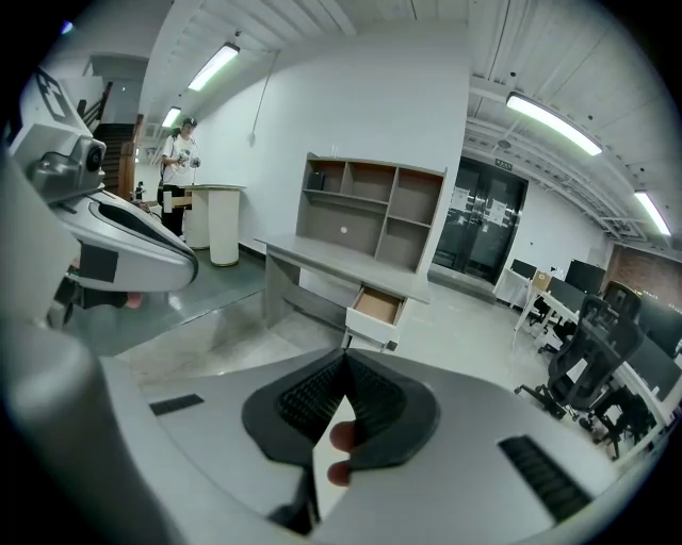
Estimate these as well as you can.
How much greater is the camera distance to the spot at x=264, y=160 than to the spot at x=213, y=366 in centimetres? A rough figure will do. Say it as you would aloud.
fifty-four centimetres
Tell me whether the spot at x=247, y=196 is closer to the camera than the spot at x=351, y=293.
no
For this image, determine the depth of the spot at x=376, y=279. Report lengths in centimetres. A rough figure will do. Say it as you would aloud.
sixty-eight centimetres
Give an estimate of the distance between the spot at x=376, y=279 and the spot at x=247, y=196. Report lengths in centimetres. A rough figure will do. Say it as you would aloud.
one hundred sixty-six centimetres
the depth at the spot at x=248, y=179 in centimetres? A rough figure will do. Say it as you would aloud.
one hundred forty-four centimetres
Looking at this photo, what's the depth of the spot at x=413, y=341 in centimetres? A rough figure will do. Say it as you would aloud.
one hundred thirty-seven centimetres
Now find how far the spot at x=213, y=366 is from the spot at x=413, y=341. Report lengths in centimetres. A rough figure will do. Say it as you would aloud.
one hundred fifty-nine centimetres
